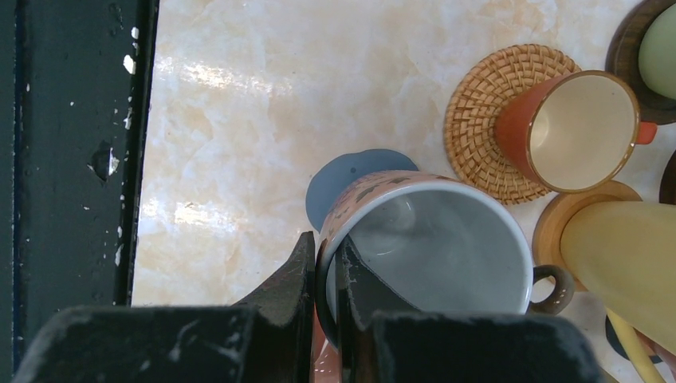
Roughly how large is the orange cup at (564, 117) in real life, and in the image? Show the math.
Actual size: about 6.7 cm
Opposite edges: (540, 83), (608, 180)
Size in the image = sqrt((608 - 540)^2 + (180 - 83)^2) = 118 px
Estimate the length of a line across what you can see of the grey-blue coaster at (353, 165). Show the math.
Actual size: about 7.2 cm
Opposite edges: (306, 207), (396, 151)
Size in the image = sqrt((396 - 306)^2 + (207 - 151)^2) = 106 px
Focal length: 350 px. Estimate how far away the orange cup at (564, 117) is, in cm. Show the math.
Distance = focal length * actual size / size in the image = 350 * 6.7 / 118 = 19.9 cm
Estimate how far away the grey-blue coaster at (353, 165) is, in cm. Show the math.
Distance = focal length * actual size / size in the image = 350 * 7.2 / 106 = 23.8 cm
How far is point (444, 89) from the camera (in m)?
0.23
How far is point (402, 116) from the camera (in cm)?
23.0
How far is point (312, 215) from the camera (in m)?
0.24
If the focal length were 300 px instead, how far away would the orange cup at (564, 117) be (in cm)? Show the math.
Distance = focal length * actual size / size in the image = 300 * 6.7 / 118 = 17.0 cm
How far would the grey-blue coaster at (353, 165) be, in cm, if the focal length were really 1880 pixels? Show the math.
Distance = focal length * actual size / size in the image = 1880 * 7.2 / 106 = 127.7 cm
